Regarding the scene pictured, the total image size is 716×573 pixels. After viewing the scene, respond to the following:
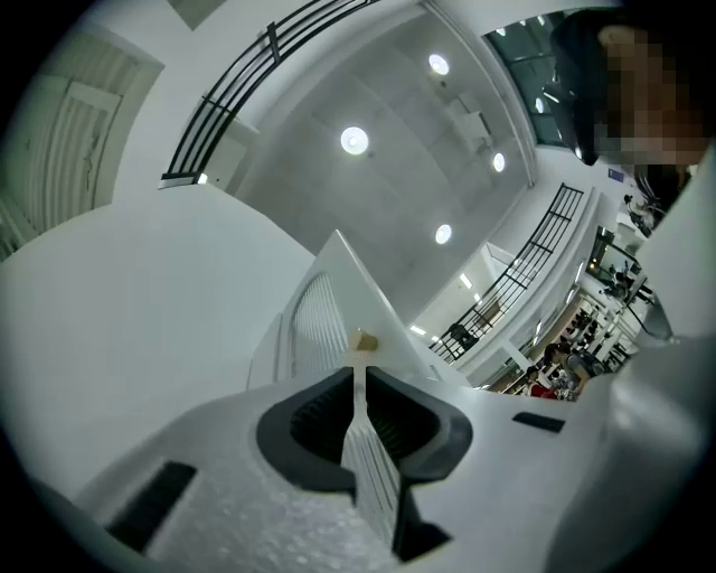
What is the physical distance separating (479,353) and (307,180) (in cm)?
611.7

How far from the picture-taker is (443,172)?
4.134 meters

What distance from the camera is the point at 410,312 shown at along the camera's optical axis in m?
6.472

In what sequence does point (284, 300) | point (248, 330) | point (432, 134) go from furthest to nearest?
1. point (432, 134)
2. point (284, 300)
3. point (248, 330)

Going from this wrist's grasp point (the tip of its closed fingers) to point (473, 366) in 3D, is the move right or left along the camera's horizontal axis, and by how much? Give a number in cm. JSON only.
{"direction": "right", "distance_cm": 295.6}

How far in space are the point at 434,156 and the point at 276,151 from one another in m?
4.124

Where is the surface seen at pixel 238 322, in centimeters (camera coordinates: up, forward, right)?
(-14.7, 58.2, -47.2)

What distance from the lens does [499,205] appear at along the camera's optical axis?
4.776m

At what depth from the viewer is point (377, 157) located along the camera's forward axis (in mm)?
3700

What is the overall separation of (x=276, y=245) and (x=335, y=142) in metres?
3.562

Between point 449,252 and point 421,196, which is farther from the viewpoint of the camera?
point 449,252

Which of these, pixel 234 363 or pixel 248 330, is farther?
pixel 248 330

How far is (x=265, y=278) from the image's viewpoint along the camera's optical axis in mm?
942

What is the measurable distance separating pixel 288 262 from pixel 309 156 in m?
3.522

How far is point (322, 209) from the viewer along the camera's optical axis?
415.0 cm

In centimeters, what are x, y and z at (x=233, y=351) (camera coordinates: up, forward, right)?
(-22.5, 47.8, -42.4)

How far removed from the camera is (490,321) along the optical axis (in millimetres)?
4150

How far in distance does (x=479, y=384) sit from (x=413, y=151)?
7.722 metres

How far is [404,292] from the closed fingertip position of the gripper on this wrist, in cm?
625.1

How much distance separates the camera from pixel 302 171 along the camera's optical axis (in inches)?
137.04

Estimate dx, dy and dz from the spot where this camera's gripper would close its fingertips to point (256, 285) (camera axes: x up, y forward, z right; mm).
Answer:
(53, 726, -555)

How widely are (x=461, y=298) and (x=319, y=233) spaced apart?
562.7 centimetres

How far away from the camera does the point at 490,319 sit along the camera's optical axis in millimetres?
4088

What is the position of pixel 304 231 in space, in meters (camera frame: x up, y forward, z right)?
(1.481, 4.322, -1.427)

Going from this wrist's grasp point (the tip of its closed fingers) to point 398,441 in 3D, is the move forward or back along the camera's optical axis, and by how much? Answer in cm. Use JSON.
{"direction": "back", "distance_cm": 4.5}

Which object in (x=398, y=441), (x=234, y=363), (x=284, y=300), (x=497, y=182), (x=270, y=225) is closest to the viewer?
(x=398, y=441)
